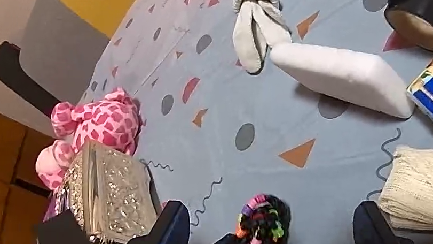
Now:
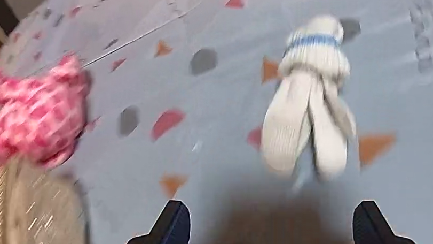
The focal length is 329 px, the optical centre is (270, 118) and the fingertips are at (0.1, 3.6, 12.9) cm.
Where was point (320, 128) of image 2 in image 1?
[264, 27]
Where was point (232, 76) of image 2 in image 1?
[221, 40]
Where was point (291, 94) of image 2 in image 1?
[241, 18]
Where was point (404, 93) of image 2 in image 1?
out of view
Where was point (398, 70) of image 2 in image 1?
out of view
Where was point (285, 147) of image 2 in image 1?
[248, 48]
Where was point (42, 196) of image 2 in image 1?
[113, 161]
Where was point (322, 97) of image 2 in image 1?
[262, 11]
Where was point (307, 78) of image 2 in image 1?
[247, 4]
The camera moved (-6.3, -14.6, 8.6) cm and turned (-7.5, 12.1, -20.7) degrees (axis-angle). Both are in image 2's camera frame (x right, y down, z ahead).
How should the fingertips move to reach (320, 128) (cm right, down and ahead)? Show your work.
Same point in image 1: (264, 27)
Lens distortion: small
With the camera's turn undone = (264, 27) rotated by (7.5, -12.1, 20.7) degrees = (236, -31)
Disparity in y = -31 - 128 = -159 px
Pixels from centre = -31 - 118 = -149 px
Depth = (focal length * move down - pixels from centre * move ahead) / disparity = (329 * (-14.6) - (-149) * 8.6) / (-159) = (-4803.4 - (-1281.4)) / (-159) = -3522 / (-159) = 22.2 cm
Right of the camera = (x - centre x) * depth / focal length = (320 - 270) * 22.2 / 329 = 3.4 cm
Down from the camera = (y - centre y) * depth / focal length = (128 - 118) * 22.2 / 329 = 0.7 cm
Offset = (right, down, depth) - fingertips = (3.4, 0.7, 22.2) - (0.1, 3.6, 12.9) = (3.3, -2.9, 9.3) cm
Between the fingers? no
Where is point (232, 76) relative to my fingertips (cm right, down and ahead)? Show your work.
Same point in image 1: (221, 40)
Lens distortion: small
With the camera's turn undone = (221, 40) rotated by (7.5, -12.1, 20.7) degrees = (187, -38)
Disparity in y = -38 - 76 = -114 px
Pixels from centre = -38 - 118 = -156 px
Depth = (focal length * move down - pixels from centre * move ahead) / disparity = (329 * (-14.6) - (-156) * 8.6) / (-114) = (-4803.4 - (-1341.6)) / (-114) = -3461.8 / (-114) = 30.4 cm
Right of the camera = (x - centre x) * depth / focal length = (232 - 270) * 30.4 / 329 = -3.5 cm
Down from the camera = (y - centre y) * depth / focal length = (76 - 118) * 30.4 / 329 = -3.9 cm
Offset = (right, down, depth) - fingertips = (-3.5, -3.9, 30.4) - (0.1, 3.6, 12.9) = (-3.6, -7.5, 17.5) cm
Between the fingers? no
